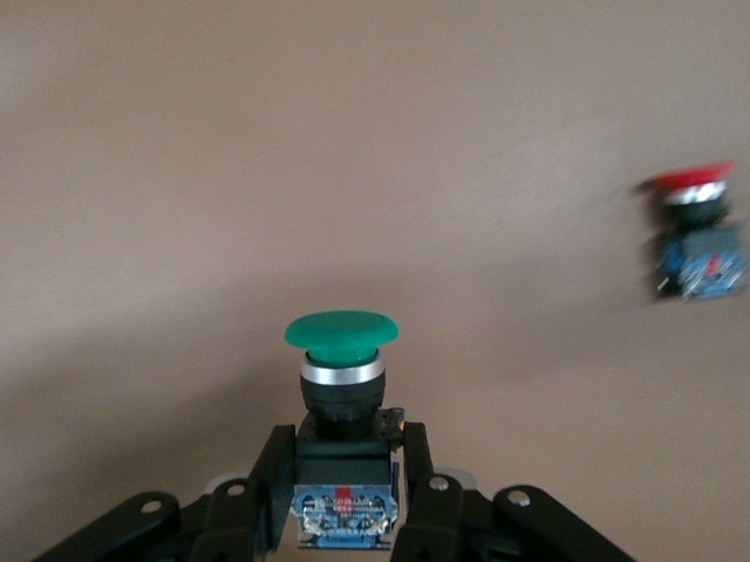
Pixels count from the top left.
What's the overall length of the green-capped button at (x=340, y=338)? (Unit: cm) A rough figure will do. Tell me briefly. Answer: 3 cm.
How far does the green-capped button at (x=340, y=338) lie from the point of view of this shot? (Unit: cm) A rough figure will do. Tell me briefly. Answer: Somewhere near 14 cm.
